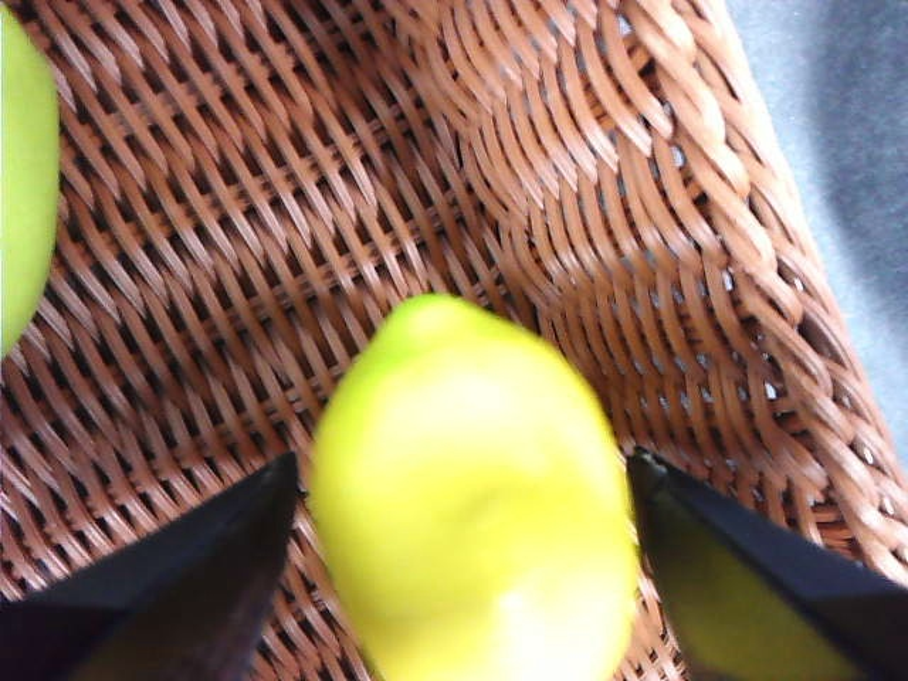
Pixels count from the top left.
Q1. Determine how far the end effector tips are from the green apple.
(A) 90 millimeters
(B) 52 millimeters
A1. (A) 90 millimeters

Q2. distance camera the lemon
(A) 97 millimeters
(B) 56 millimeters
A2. (A) 97 millimeters

